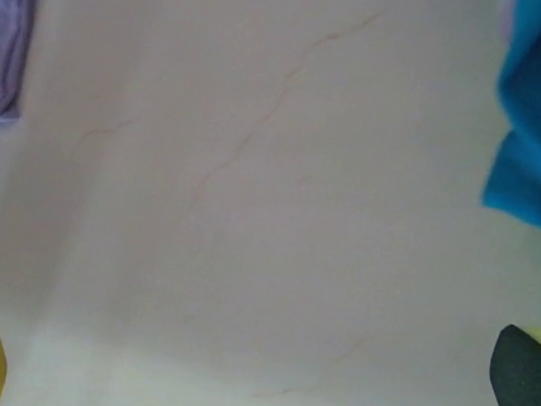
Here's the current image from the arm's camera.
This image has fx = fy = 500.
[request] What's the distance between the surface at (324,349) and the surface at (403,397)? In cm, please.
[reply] 5.3
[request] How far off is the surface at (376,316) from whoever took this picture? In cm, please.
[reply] 30.8
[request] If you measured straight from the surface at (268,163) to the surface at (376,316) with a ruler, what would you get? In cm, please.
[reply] 13.1
